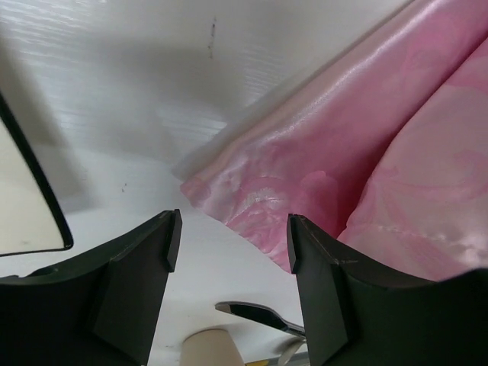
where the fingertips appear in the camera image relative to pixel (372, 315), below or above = Above
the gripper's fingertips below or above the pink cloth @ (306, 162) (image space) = Below
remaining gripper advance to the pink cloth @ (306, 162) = 44 mm
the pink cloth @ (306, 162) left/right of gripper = Right
